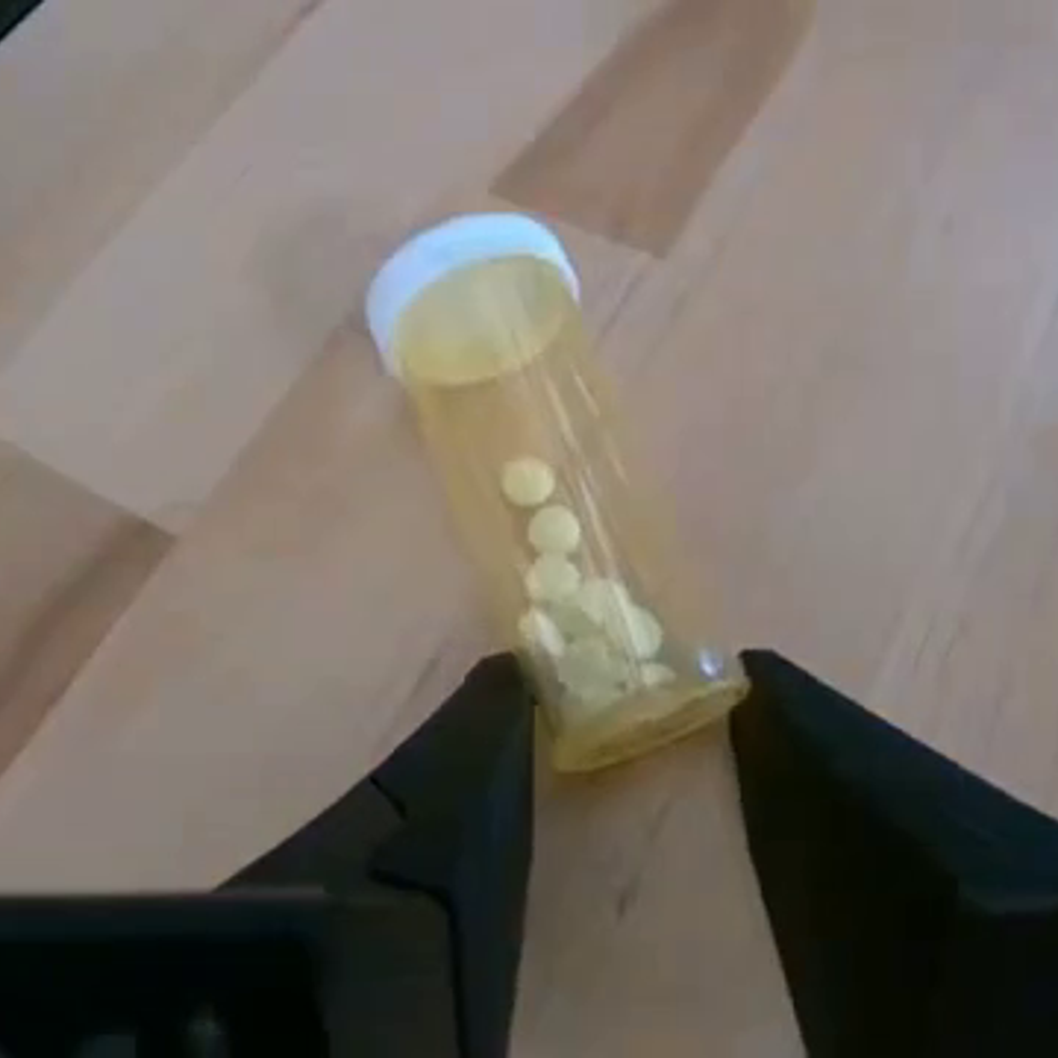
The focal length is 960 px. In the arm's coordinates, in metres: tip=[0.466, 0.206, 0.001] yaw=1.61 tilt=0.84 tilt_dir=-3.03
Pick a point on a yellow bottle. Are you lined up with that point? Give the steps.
Yellow bottle: at (542, 524)
Spot straight below the gripper: (646, 691)
Gap right in the picture ≈ -0.012 m
Gap up in the picture ≈ 0.023 m
Picture right, in the arm's axes = (cos(yaw), sin(yaw)) = (cos(1.61), sin(1.61)) = (-0.039, 0.999)
Picture up, in the arm's axes = (-sin(yaw), cos(yaw)) = (-0.999, -0.039)
Move = gap right * picture right + gap up * picture up = -0.012 * (-0.039, 0.999) + 0.023 * (-0.999, -0.039) = (-0.023, -0.013) m
New position = tip + move = (0.466, 0.206) + (-0.023, -0.013) = (0.443, 0.193) m
Distance to move = sqrt((-0.023)^2 + (-0.013)^2) = 0.026 m
Lined up (within 0.02 m)? 0.026 >= 0.02, so no
